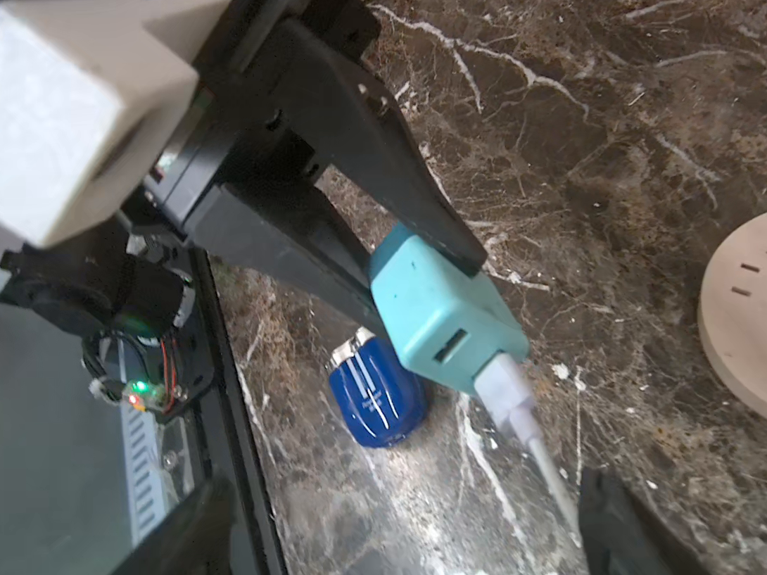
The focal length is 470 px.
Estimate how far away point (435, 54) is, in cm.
44.4
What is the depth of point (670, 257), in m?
0.281
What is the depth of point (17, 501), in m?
0.465
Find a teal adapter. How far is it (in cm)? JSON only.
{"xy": [448, 320], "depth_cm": 12.8}
